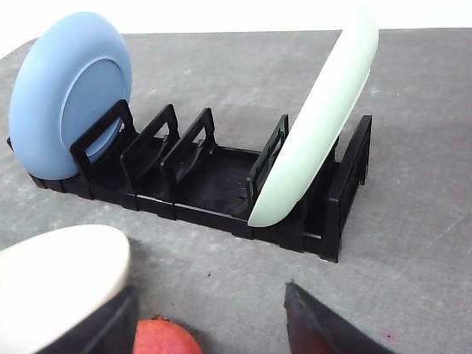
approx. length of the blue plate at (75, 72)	176 mm.
